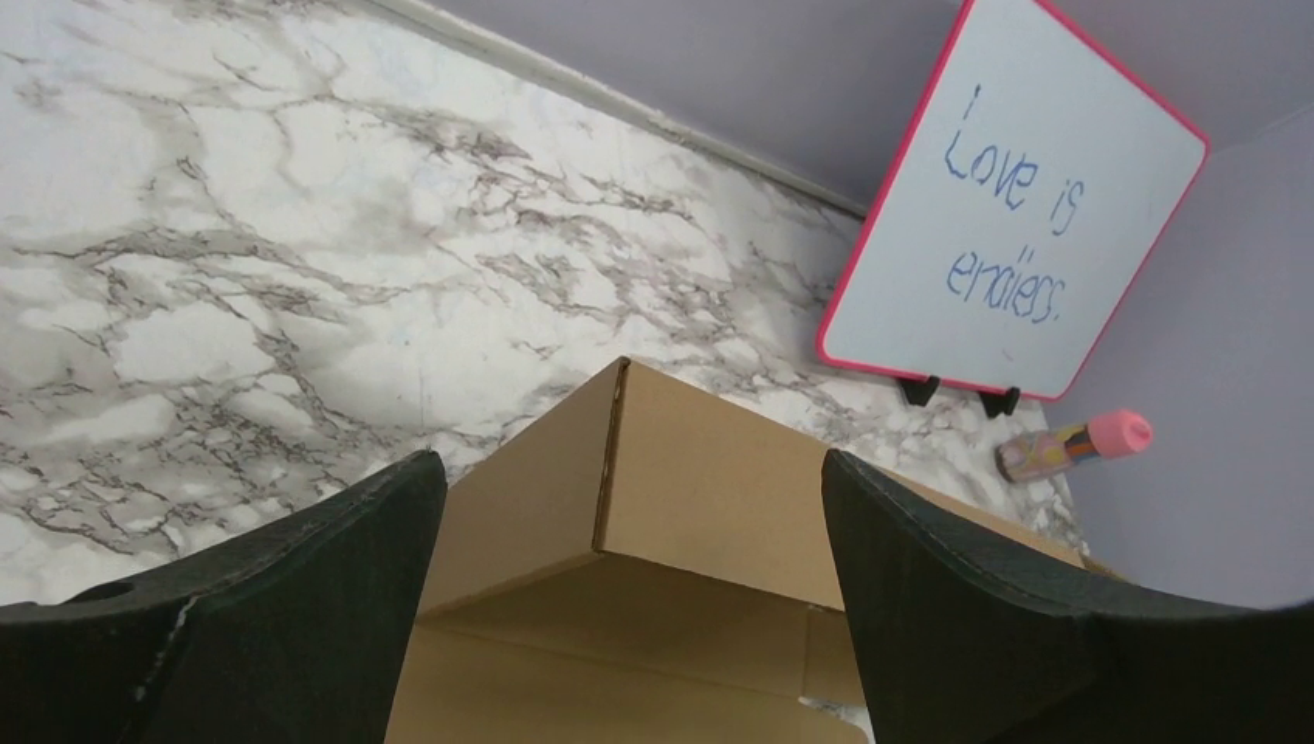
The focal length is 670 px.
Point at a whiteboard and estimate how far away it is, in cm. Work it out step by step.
Position in the image: (1046, 163)
Edges: (948, 383), (1098, 50)
Span in the image = √((1098 − 948)² + (383 − 50)²) = 365 px
Real span ≈ 29.7 cm
Depth = focal length × real span ÷ span in the image = 670 × 29.7 ÷ 365 = 54.5 cm
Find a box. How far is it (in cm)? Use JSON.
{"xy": [600, 662], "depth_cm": 35.6}
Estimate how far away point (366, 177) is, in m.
0.383
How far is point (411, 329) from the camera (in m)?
0.364
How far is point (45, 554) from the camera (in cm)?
24.6
